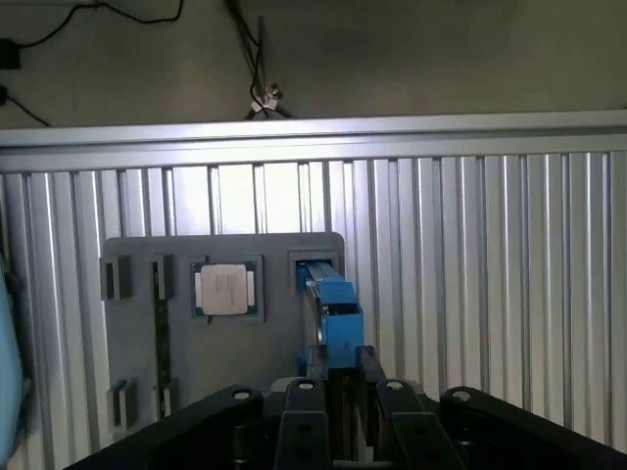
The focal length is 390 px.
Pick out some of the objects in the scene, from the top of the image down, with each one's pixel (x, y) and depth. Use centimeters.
1. light blue object: [341, 314], 18.3 cm
2. gray plastic board: [206, 357], 33.4 cm

